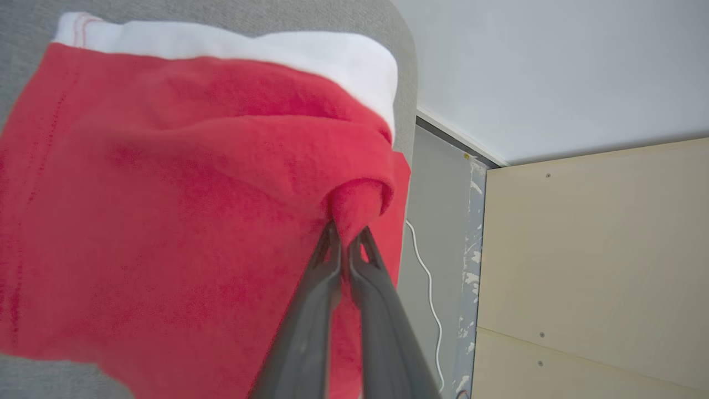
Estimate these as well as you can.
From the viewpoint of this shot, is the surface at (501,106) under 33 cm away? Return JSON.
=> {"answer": false}
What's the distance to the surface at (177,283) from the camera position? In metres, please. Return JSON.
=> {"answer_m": 0.147}
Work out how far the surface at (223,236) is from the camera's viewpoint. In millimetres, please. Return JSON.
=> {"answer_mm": 149}
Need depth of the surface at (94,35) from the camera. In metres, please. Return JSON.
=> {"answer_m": 0.160}
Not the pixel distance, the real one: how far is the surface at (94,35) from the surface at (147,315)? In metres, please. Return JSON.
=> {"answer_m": 0.176}
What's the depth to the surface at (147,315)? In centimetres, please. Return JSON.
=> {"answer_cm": 14.6}
